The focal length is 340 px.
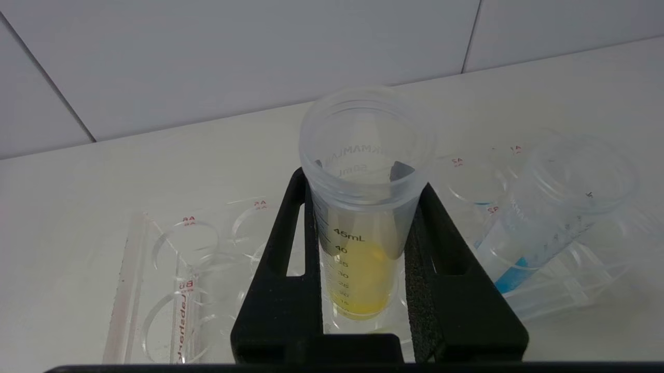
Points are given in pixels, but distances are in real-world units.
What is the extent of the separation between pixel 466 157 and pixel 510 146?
4.4 cm

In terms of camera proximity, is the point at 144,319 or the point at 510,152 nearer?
the point at 144,319

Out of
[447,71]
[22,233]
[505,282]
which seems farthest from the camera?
[447,71]

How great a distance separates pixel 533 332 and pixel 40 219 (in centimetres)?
36.7

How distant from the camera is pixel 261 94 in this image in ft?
1.104

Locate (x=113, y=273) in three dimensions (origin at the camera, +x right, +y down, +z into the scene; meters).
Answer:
(-0.152, 0.063, 0.234)

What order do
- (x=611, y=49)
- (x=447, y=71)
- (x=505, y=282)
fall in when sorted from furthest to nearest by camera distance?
(x=611, y=49)
(x=447, y=71)
(x=505, y=282)

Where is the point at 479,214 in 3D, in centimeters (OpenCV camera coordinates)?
(11.3, 2.3, 24.9)

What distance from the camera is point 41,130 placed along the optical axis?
31.4 cm

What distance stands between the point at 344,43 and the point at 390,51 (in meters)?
0.049

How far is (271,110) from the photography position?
13.77 inches

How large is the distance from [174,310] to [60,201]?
16.1 centimetres

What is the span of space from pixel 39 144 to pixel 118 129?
0.075 metres

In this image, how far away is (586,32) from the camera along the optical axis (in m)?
0.363

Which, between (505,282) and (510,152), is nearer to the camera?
(505,282)

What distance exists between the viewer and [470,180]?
27.2 centimetres

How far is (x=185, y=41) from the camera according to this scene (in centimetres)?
28.5

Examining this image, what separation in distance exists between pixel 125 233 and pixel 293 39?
0.216 metres

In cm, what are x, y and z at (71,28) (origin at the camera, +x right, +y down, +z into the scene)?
(-20.2, -12.2, 26.0)

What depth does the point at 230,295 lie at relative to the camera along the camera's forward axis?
0.217 m

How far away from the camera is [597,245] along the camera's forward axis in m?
0.226

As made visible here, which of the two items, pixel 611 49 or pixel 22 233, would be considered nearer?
pixel 22 233

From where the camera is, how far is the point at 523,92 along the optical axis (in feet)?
1.140
